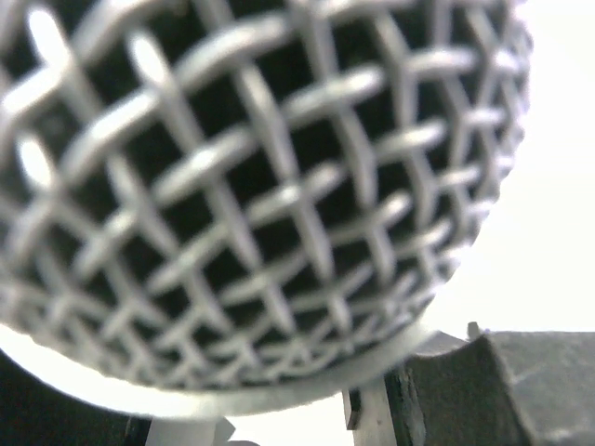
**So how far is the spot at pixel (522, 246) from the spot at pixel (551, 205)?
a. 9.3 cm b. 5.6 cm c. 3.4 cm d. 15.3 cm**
a

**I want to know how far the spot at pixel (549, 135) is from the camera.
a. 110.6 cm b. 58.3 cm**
b

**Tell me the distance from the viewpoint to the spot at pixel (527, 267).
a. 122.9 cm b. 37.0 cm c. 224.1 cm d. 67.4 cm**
d

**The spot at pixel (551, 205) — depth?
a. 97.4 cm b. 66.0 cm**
b

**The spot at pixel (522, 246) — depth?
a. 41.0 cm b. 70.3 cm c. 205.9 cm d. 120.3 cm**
b

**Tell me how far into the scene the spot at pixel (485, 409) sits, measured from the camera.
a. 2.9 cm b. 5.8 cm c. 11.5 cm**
a

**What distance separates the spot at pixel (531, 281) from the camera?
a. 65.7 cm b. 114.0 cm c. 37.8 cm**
a

